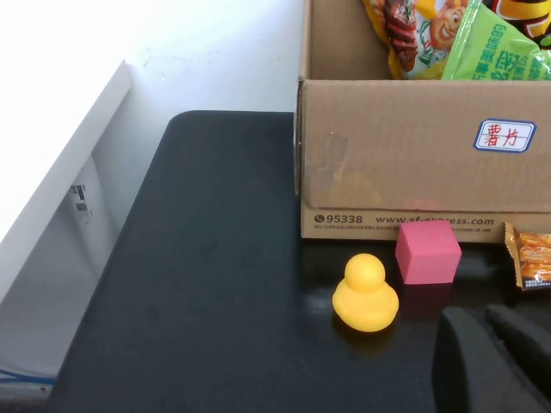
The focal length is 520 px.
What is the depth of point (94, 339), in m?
0.369
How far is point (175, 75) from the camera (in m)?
0.601
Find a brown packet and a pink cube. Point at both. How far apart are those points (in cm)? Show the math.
Brown packet: at (529, 249), depth ≈ 40.0 cm
Pink cube: at (427, 247), depth ≈ 39.2 cm
Offset across the image ≈ 7.9 cm
Depth offset = 40.0 - 39.2 = 0.8 cm
Straight-line distance = √(offset across the image² + depth offset²) = √(7.9² + 0.8²) = 7.9 cm
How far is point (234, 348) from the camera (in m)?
0.360
